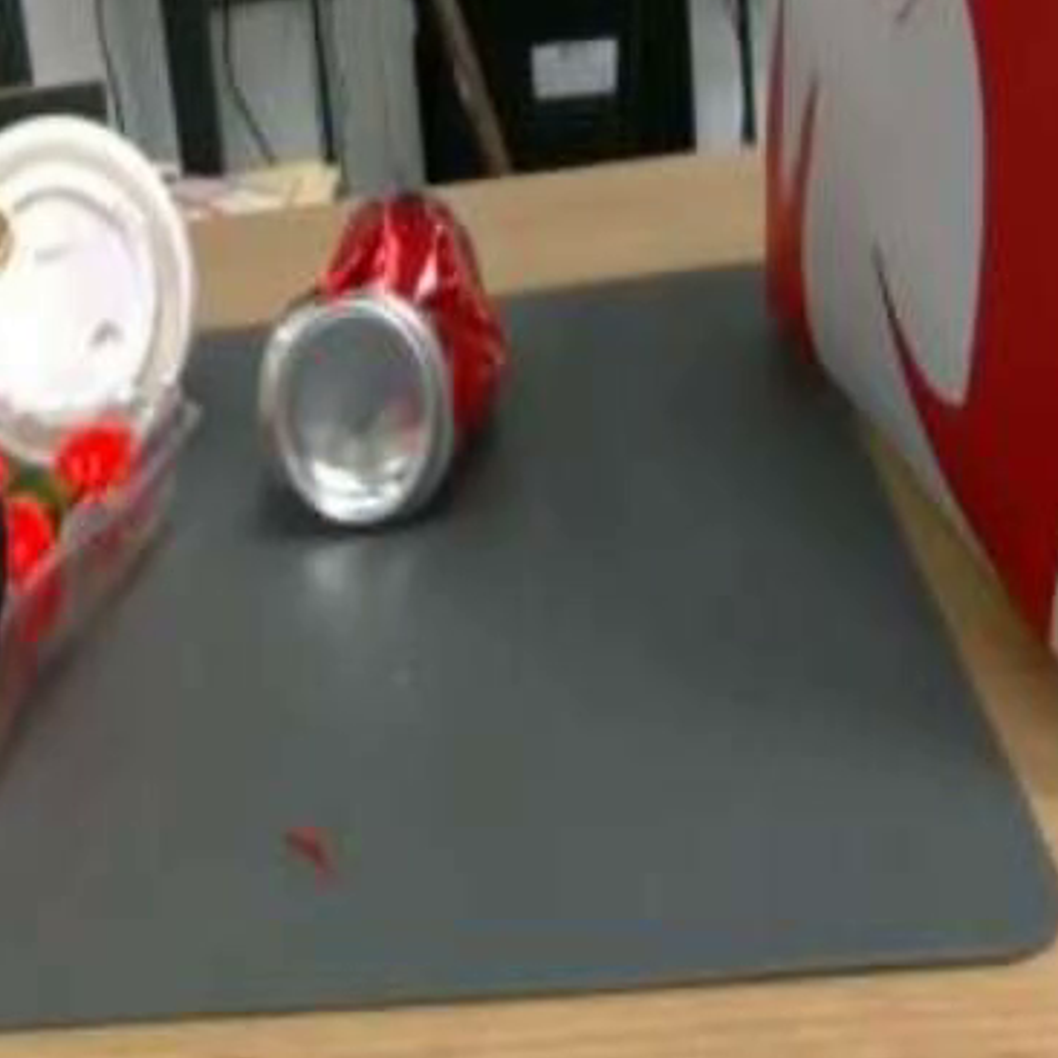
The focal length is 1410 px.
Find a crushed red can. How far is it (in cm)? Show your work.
Position in the image: (383, 374)
Opposite edges: (299, 303), (481, 425)
Apparent span = sqrt((481 - 299)^2 + (425 - 303)^2) = 219 px
True span ≈ 6.6 cm
Depth = focal length * true span / apparent span = 1410 * 6.6 / 219 = 42.5 cm
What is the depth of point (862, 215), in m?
0.368
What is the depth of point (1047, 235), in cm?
27.6
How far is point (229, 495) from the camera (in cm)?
45.7
